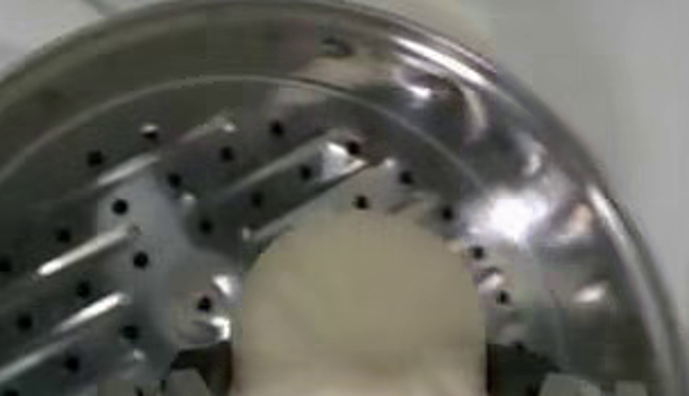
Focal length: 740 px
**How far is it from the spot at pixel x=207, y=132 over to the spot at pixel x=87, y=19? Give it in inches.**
They're about 7.7 inches apart.

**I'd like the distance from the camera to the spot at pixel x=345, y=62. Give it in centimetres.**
Roughly 29.8 centimetres from the viewpoint.

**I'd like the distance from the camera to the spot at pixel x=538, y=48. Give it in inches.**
About 21.2 inches from the camera.

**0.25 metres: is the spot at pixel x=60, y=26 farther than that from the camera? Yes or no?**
yes

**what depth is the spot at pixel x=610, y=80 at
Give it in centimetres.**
I'd estimate 55.2 centimetres.

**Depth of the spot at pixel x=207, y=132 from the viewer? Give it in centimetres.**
Around 31.1 centimetres.

